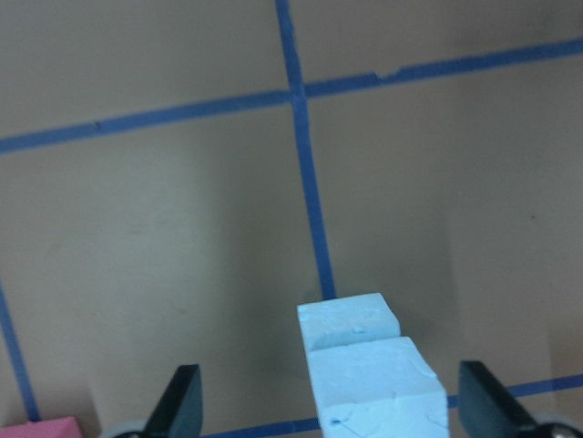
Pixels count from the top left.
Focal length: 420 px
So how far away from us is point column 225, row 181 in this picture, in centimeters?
29.7 centimeters

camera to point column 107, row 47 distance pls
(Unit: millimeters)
287 millimeters

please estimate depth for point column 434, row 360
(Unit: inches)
12.3 inches

